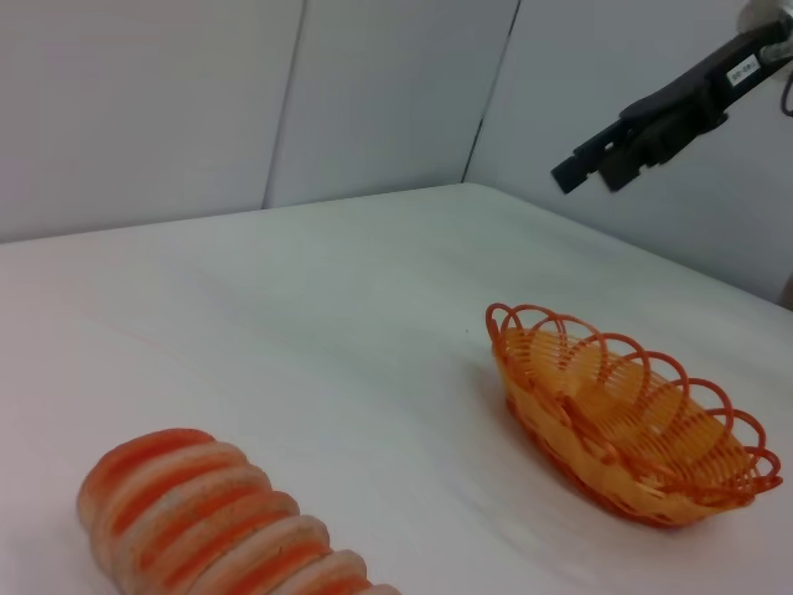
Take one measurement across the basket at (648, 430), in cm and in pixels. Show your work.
True size ≈ 14.6 cm
Edge pixels: (492, 343), (752, 502)
Size in pixels = √((752 - 492)² + (502 - 343)²) = 305 px
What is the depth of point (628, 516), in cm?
35.8
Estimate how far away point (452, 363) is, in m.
0.453
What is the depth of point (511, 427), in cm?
40.3
